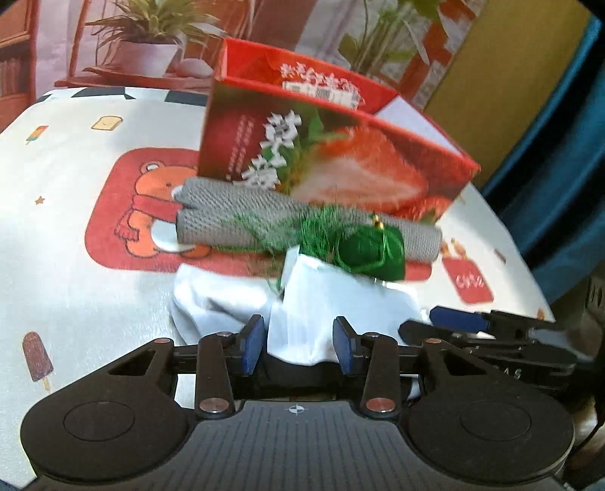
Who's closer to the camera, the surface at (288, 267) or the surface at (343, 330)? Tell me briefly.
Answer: The closer one is the surface at (343, 330).
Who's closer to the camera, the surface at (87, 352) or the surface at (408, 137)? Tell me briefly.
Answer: The closer one is the surface at (87, 352).
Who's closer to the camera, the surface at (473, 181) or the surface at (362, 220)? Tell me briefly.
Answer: The closer one is the surface at (362, 220).
